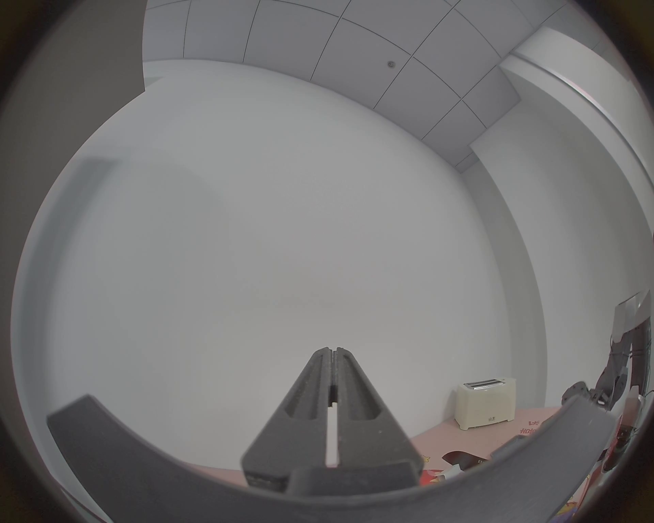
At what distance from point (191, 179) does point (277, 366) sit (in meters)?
0.507

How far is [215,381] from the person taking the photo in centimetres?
27.6

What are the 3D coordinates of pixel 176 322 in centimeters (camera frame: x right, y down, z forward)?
(-31.8, 12.4, 27.9)

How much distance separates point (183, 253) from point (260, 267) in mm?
181

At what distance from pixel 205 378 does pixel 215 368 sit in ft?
0.096

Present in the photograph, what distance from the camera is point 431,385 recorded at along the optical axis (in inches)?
20.10

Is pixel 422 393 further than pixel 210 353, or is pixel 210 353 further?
pixel 422 393

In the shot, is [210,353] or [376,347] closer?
[210,353]

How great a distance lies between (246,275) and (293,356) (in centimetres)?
21.3

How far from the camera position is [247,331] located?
0.345 m

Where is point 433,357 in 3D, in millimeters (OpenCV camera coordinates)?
(381, 356, 556)

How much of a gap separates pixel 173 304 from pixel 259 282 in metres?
0.197

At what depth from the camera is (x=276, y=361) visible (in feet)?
1.148

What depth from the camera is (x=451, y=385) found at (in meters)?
0.556

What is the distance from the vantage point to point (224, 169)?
0.408m

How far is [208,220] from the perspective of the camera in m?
0.360

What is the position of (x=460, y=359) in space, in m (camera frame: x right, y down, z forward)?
(0.577, 0.440, 0.622)

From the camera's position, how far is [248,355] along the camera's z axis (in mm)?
329

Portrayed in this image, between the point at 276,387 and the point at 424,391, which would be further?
the point at 424,391

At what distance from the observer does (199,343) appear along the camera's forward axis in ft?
0.950

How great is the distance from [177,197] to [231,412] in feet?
1.656
